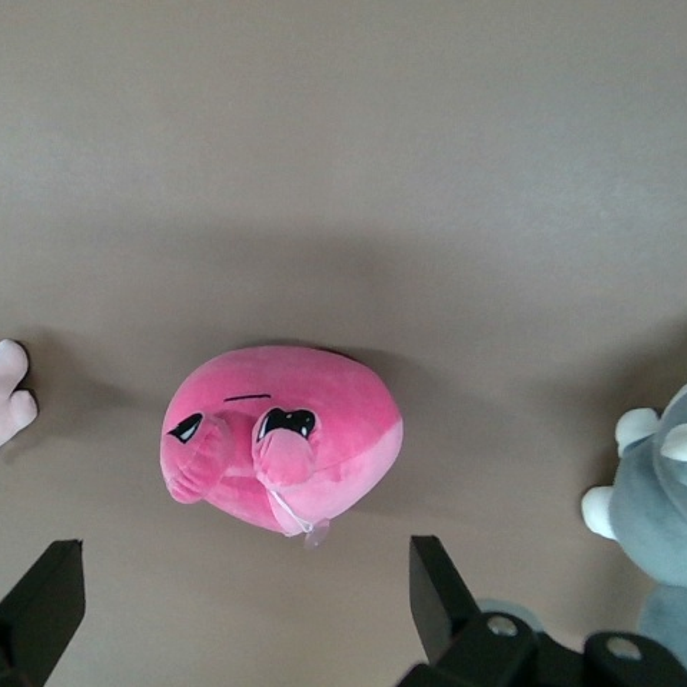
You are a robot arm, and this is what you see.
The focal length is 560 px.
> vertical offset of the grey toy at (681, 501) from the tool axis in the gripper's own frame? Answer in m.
down: 0.051m
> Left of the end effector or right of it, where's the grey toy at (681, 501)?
right
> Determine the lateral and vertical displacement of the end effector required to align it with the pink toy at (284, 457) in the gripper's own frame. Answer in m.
right: 0.012m, then down: 0.021m
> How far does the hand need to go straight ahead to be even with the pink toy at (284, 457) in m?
0.151m
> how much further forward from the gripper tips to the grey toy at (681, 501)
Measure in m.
0.153m
